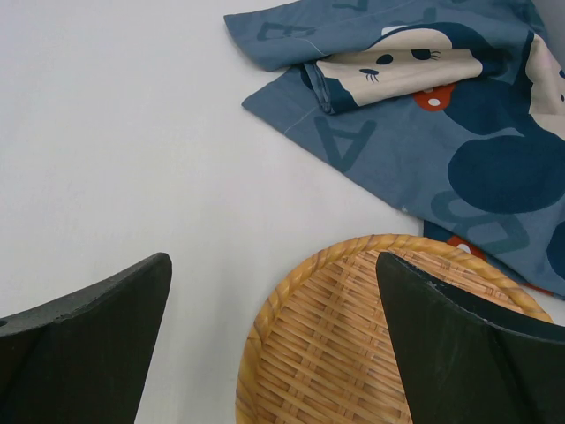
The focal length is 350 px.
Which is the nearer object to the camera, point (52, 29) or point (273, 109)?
point (273, 109)

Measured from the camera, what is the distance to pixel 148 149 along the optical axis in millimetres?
274

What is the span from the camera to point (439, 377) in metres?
0.095

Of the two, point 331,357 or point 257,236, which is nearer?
point 331,357

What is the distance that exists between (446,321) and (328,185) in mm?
175

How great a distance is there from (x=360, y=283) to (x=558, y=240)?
0.434 ft

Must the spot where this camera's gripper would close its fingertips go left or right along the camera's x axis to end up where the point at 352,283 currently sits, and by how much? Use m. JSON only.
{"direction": "right", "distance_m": 0.045}

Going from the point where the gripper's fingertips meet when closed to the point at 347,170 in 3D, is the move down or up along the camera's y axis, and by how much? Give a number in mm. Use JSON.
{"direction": "up", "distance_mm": 54}

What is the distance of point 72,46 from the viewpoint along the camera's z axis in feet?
1.134

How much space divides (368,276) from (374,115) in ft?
0.481

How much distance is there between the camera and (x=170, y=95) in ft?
1.009

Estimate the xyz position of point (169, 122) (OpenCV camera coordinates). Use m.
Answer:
(-0.095, -0.078, 0.290)

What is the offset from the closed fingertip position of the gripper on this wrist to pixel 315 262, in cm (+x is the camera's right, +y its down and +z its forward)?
(2.3, 0.8, 5.3)

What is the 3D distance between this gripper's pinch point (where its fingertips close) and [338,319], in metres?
0.070

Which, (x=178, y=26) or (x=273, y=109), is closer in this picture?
(x=273, y=109)

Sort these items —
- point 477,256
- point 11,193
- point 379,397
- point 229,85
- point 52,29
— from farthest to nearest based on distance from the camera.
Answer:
point 52,29 → point 229,85 → point 11,193 → point 477,256 → point 379,397

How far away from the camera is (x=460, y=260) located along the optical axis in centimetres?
20.4

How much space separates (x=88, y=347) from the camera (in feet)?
0.280

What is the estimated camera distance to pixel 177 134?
0.283 metres

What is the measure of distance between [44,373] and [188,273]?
0.152 meters

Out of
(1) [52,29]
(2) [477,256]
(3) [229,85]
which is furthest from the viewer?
(1) [52,29]

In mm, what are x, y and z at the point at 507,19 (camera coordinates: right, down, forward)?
(217, -188, 330)

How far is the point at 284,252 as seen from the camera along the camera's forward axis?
0.229 m

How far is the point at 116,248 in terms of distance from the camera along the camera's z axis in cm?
22.9

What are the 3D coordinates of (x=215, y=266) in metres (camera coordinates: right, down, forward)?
(-0.043, 0.033, 0.223)

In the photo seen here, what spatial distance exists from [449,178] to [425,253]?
69mm

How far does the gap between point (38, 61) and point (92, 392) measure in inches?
14.41
